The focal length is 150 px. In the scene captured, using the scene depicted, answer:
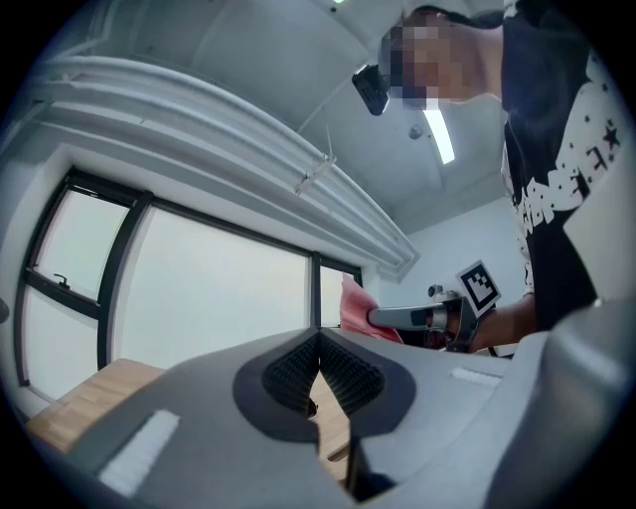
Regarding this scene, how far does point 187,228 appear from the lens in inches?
38.06

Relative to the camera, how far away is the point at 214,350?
2.773 feet

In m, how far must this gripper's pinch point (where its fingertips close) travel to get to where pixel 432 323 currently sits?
0.154

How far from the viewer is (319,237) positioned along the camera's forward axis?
143.4 cm

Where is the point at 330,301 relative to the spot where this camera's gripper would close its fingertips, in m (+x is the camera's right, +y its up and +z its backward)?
(0.142, -0.524, -1.572)

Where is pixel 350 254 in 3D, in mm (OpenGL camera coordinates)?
(390, -23, -1753)

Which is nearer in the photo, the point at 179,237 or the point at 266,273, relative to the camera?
the point at 179,237

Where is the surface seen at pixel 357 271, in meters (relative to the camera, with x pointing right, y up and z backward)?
(0.582, -0.291, -2.139)

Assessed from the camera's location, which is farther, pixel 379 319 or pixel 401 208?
pixel 401 208

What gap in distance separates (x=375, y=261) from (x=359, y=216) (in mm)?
887

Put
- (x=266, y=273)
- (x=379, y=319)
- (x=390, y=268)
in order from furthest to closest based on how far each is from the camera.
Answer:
(x=390, y=268) → (x=266, y=273) → (x=379, y=319)

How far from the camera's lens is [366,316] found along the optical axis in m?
0.204

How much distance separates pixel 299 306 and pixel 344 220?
3.330 ft

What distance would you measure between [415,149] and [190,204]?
2908 millimetres

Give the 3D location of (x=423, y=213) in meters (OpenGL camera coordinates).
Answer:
(2.025, 0.741, -2.455)

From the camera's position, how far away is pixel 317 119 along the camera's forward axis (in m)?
1.543

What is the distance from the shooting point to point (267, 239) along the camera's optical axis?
4.501ft

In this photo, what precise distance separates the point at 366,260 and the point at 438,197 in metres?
2.021

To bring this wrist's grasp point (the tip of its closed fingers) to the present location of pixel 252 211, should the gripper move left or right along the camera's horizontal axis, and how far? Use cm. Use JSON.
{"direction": "left", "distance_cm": 48.7}

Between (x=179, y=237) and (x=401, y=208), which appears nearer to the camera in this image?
(x=179, y=237)

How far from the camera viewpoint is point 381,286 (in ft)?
6.491

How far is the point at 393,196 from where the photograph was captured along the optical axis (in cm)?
271.2

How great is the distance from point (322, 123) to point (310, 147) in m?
1.267

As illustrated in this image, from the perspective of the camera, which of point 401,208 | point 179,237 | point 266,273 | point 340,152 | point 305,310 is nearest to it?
point 179,237

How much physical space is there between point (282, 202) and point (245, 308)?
0.953 meters

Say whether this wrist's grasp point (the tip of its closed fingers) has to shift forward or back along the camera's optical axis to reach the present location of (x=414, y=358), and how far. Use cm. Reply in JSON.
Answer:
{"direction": "back", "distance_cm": 5.6}

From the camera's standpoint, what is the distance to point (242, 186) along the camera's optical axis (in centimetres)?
103.4
